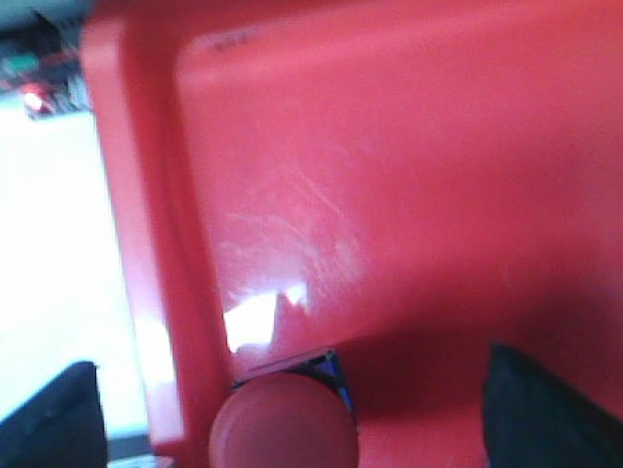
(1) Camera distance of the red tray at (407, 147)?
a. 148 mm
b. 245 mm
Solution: b
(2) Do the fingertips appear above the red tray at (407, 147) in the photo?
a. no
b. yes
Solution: a
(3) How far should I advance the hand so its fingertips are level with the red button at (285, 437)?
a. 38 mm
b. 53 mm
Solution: a
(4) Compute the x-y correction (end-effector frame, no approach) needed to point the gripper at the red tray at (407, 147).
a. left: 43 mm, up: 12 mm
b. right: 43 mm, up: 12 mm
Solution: b
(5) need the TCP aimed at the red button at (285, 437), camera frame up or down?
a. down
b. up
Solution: a
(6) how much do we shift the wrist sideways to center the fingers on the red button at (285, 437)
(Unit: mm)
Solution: left: 3 mm
